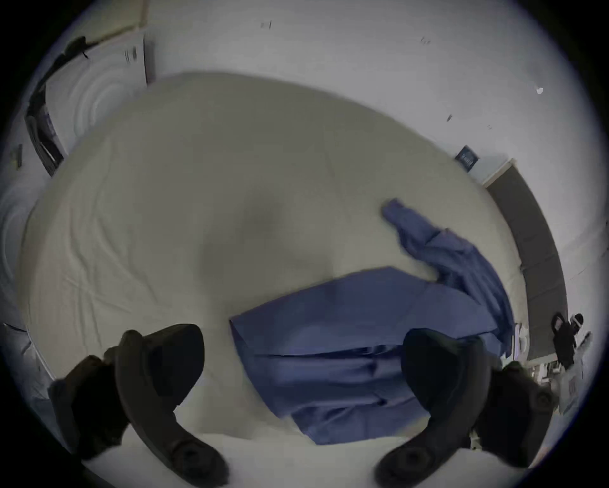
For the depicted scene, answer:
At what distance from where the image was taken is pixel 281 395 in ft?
0.46

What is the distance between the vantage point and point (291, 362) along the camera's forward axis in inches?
6.29

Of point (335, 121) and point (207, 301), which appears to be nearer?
point (207, 301)

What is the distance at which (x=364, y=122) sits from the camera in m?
0.47

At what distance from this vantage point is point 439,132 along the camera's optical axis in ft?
2.21

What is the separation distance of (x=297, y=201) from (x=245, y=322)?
168mm

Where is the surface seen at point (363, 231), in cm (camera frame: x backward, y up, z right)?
(-25.6, 1.9, 8.6)

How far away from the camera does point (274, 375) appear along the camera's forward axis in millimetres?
150

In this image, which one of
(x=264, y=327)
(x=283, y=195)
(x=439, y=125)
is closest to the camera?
(x=264, y=327)

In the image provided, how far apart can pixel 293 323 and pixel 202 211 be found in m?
0.17

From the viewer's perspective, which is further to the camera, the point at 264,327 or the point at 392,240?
the point at 392,240

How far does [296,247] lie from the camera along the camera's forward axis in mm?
217

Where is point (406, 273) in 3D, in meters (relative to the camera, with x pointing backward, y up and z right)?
(-0.244, -0.044, 0.155)

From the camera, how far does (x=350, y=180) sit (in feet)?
0.98

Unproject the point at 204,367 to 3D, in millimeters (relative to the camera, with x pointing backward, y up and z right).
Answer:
(-136, -124, -101)

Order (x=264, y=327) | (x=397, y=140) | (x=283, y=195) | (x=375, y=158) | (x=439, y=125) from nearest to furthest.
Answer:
(x=264, y=327), (x=283, y=195), (x=375, y=158), (x=397, y=140), (x=439, y=125)

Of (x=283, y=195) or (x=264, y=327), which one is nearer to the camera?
(x=264, y=327)

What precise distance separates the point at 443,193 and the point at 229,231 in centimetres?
55.6

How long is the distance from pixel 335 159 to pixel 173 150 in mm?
298

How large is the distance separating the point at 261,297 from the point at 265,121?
349mm

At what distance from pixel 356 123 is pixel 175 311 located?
0.59 meters

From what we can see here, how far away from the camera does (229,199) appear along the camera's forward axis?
0.22m

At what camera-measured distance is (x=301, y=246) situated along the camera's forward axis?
21.9 centimetres
